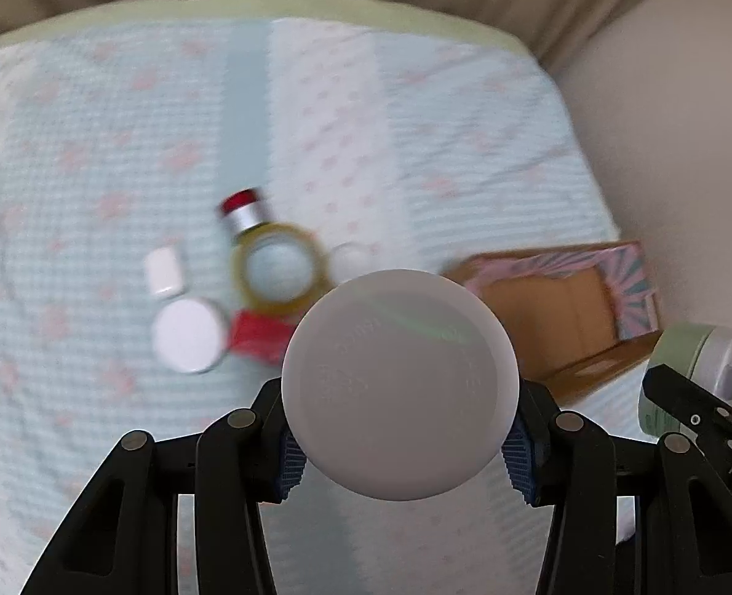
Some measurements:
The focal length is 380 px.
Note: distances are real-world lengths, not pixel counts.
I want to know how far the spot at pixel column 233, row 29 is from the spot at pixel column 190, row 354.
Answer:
roughly 52.0 centimeters
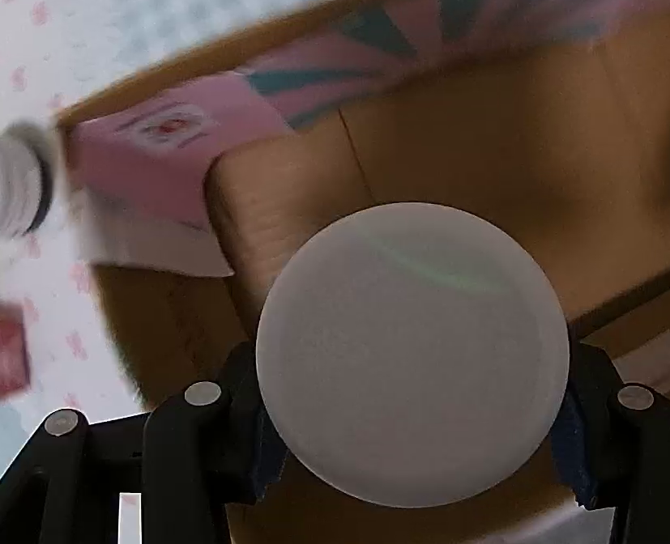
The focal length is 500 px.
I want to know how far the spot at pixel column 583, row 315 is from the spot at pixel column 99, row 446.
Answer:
roughly 21.9 centimeters
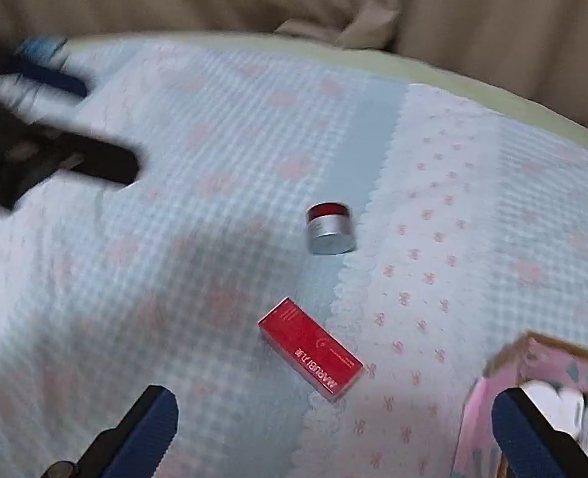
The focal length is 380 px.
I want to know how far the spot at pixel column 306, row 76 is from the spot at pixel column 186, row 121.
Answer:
roughly 22.5 centimeters
